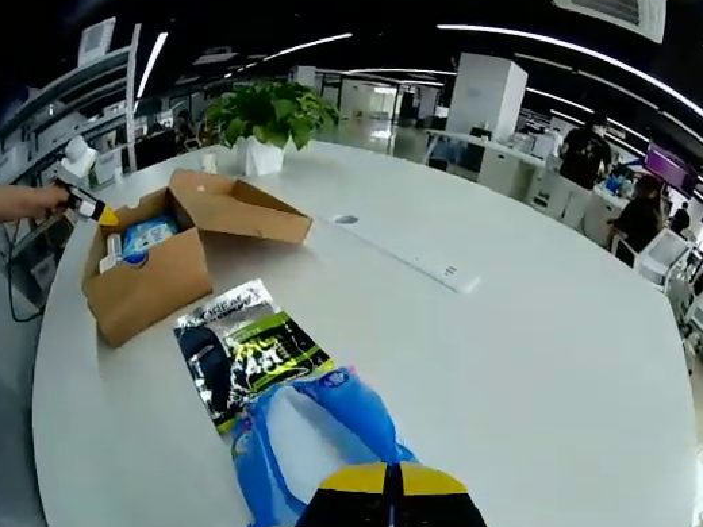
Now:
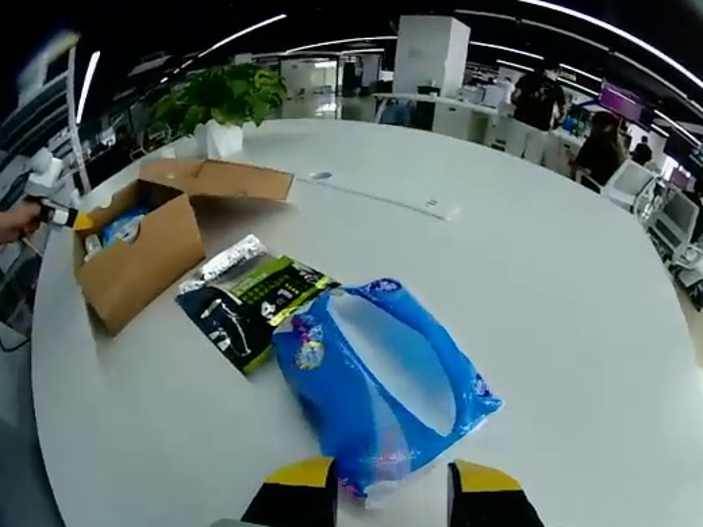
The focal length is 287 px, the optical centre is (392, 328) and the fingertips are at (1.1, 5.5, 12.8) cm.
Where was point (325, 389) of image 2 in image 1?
[249, 482]
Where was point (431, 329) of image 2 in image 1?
[372, 428]
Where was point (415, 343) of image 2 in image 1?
[351, 441]
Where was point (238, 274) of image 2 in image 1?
[237, 321]
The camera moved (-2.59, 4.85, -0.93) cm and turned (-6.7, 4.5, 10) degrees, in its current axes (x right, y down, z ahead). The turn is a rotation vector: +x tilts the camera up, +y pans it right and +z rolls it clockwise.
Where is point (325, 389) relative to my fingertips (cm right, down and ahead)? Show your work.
Match in image 1: (249, 482)
Lens distortion: too large to triangulate
Depth ≈ 14.8 cm
Right of the camera ≈ -3.6 cm
Down from the camera ≈ 3.3 cm
From the fingertips = (right, down, depth) - fingertips = (-3.6, 3.3, 14.8) - (1.1, 5.5, 12.8) = (-4.7, -2.2, 2.0) cm
Between the fingers? no
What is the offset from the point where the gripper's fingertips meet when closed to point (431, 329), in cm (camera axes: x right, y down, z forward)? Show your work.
Match in image 1: (372, 428)
Lens distortion: too large to triangulate
Depth ≈ 16.0 cm
Right of the camera = (x - centre x) × depth / focal length = (431 - 392) × 16.0 / 287 = 2.2 cm
Down from the camera = (y - centre y) × depth / focal length = (329 - 328) × 16.0 / 287 = 0.1 cm
From the fingertips = (right, down, depth) - fingertips = (2.2, 0.1, 16.0) - (1.1, 5.5, 12.8) = (1.1, -5.4, 3.2) cm
Between the fingers? no
